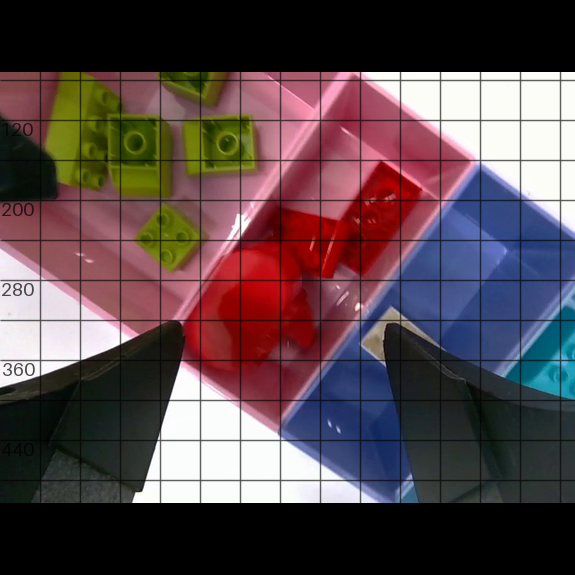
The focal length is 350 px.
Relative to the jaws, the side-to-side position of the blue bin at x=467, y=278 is 0.123 m right.
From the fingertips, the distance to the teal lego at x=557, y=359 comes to 0.170 m.
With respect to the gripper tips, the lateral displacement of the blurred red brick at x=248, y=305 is 0.017 m left.
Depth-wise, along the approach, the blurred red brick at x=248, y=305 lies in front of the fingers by 0.019 m.
